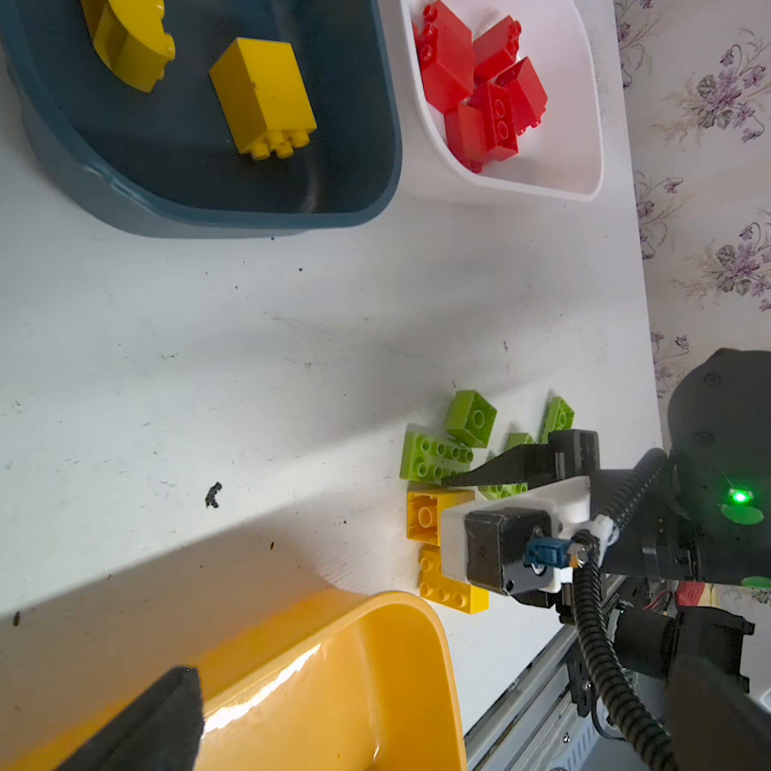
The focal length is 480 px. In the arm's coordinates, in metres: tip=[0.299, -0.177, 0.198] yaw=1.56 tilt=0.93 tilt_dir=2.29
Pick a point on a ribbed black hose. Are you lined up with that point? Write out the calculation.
Ribbed black hose: at (604, 660)
Going straight down, the gripper lands at: (160, 558)
Gap right in the image ≈ 0.079 m
Gap up in the image ≈ -0.017 m
Image right, in the arm's axes = (cos(yaw), sin(yaw)) = (cos(1.56), sin(1.56)) = (0.011, 1.000)
Image up, in the arm's axes = (-sin(yaw), cos(yaw)) = (-1.000, 0.011)
Move = gap right × image right + gap up × image up = 0.079 × (0.011, 1.000) + (-0.017) × (-1.000, 0.011) = (0.018, 0.079) m
Target = tip + move = (0.299, -0.177) + (0.018, 0.079) = (0.317, -0.098) m
Length of the move = √(0.018² + 0.079²) = 0.081 m
Lined up (within 0.02 m)? 0.081 ≥ 0.02, so no
